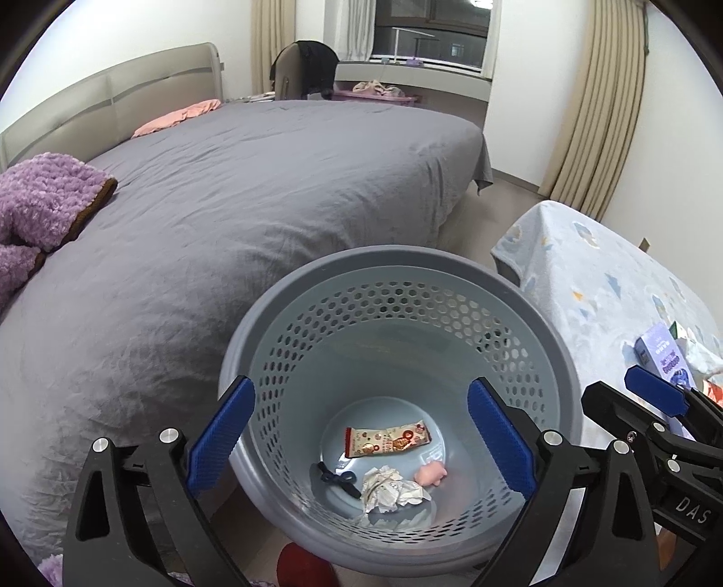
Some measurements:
Q1. in the picture how much farther away the point at x=423, y=154 is than the point at x=276, y=198
Answer in centimetres. No need to be exact.
A1. 22 cm

Q2. Work out how far the point at x=419, y=359 is from the camera's viewpoint. Answer in centimetres. No need to be exact.
A2. 34 cm

Q3. What's the range from the camera to the point at x=434, y=465 in centimetres? No need to be exact.
A3. 32 cm

Q4. From where this photo was taken, how far away is the point at x=345, y=232 in centimetres? No need to be exact.
A4. 35 cm

Q5. Is the camera more than 26 cm away from the point at x=370, y=369?
A5. yes

Q6. What is the depth value of the point at x=453, y=501 in centimetres? No need to be exact.
A6. 27 cm

